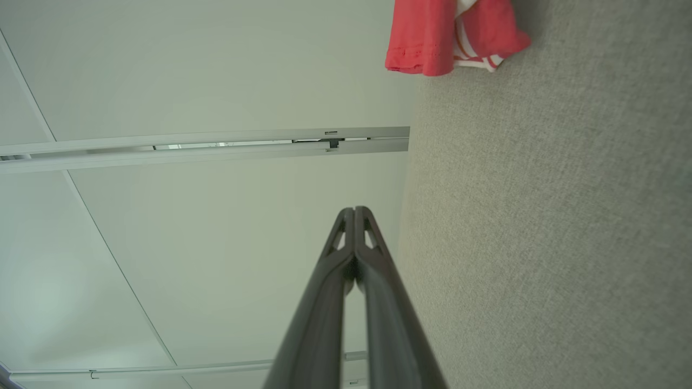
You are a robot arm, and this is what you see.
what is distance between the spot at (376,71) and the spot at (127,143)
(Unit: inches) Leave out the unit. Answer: 27.4
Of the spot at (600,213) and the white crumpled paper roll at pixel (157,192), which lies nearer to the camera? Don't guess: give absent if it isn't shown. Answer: absent
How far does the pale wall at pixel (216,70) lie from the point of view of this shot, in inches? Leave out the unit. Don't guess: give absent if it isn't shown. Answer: 26.1
